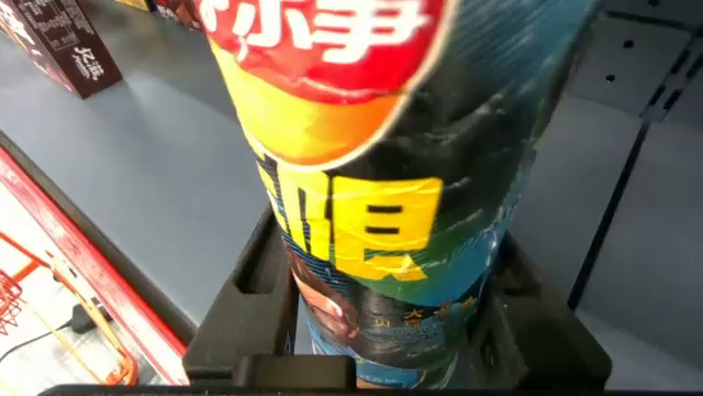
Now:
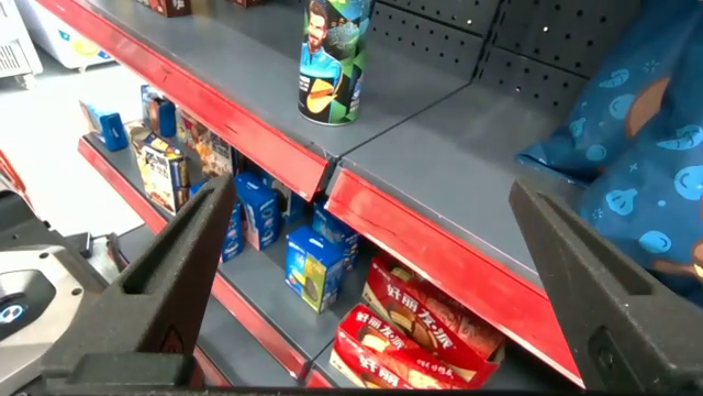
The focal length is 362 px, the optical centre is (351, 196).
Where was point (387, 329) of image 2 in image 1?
out of view
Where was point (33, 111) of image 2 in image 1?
hidden
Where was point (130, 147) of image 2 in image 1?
hidden
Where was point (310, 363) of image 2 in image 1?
out of view
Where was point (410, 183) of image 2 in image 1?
out of view
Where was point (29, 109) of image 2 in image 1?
hidden
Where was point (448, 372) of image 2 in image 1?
out of view
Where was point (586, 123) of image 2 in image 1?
out of view
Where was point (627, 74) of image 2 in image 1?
out of view
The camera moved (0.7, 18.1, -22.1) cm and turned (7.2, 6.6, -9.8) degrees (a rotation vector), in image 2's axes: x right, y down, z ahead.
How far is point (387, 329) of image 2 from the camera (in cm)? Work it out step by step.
Same point in image 1: out of view, so can't triangulate
Depth by eye ≈ 53.8 cm
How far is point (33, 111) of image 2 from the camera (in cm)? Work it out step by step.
Same point in image 1: hidden, so can't triangulate
Depth by eye ≈ 150.4 cm
